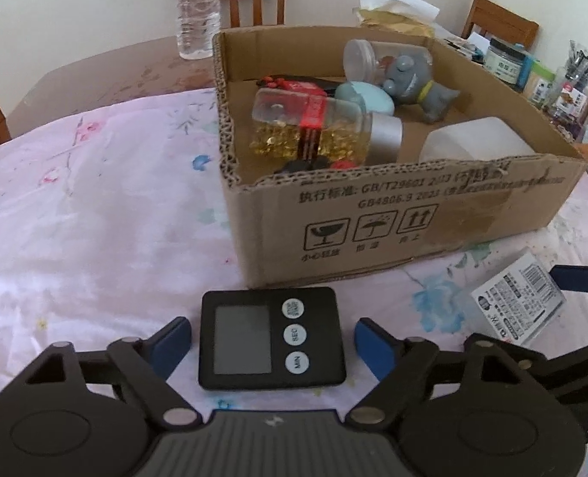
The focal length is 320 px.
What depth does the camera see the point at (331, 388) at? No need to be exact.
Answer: 14 cm
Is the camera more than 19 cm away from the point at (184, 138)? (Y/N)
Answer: Y
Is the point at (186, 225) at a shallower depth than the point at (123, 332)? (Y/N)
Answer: N
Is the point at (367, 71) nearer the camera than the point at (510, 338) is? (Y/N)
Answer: N
